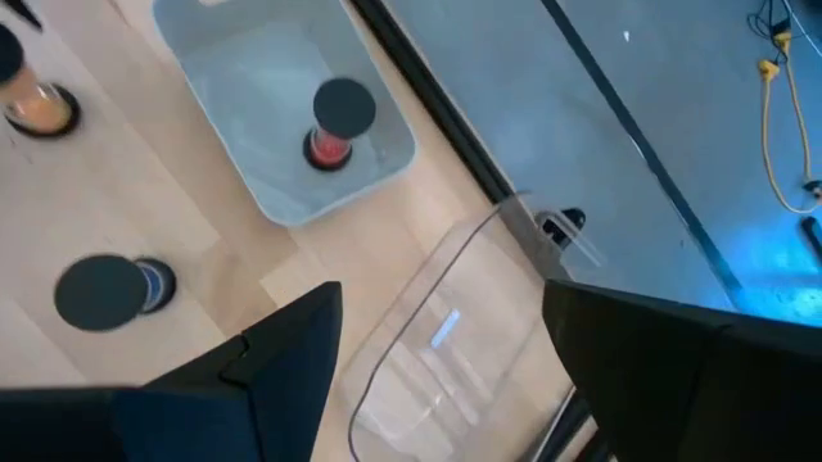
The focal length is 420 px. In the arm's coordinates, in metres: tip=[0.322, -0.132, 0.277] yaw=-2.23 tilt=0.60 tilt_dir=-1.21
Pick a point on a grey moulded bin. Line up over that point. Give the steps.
Grey moulded bin: pixel (261, 49)
Spot straight below the gripper: (314, 293)
Error right in the image ≈ -0.059 m
Error up in the image ≈ 0.226 m
Image right, in the arm's axes = (cos(yaw), sin(yaw)) = (cos(-2.23), sin(-2.23)) = (-0.612, -0.790)
Image up, in the arm's axes = (-sin(yaw), cos(yaw)) = (0.790, -0.612)
Move = error right × image right + error up × image up = -0.059 × (-0.612, -0.790) + 0.226 × (0.790, -0.612) = (0.215, -0.092) m
Goal = tip + move = (0.322, -0.132) + (0.215, -0.092) = (0.537, -0.224) m
Distance to move = √(0.215² + (-0.092)²) = 0.234 m
Already lined up (within 0.02 m)? 0.234 ≥ 0.02, so no
